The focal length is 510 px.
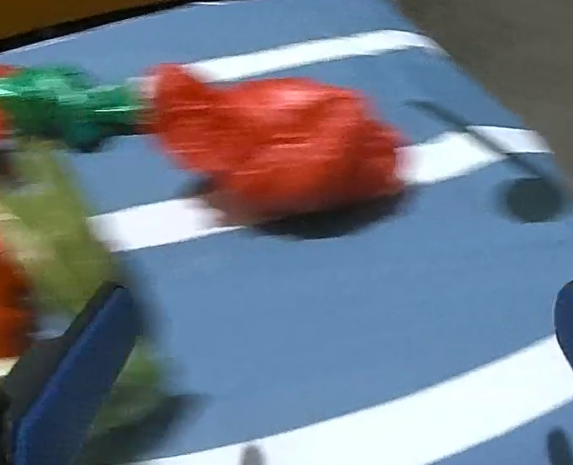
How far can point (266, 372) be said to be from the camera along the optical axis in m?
0.19

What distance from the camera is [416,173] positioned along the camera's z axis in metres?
0.26

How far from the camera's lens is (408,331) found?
199mm

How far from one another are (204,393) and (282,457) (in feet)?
0.13

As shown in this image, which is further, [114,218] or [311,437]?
[114,218]

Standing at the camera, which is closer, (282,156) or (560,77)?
(282,156)

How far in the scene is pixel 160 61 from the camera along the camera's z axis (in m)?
0.36

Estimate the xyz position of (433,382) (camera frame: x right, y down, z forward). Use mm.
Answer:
(53, 58, 182)

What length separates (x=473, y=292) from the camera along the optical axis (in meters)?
0.21

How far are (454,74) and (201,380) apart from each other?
0.830 ft

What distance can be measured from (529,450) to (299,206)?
5.55 inches

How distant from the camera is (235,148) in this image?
0.725 ft

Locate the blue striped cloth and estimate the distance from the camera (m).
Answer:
(351, 435), 0.173 m

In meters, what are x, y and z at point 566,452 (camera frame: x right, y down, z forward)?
(0.097, 0.084, 0.153)

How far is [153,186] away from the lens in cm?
26.7

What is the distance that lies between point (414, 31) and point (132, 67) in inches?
8.63

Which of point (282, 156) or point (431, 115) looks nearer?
point (282, 156)

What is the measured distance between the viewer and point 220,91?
0.732 ft
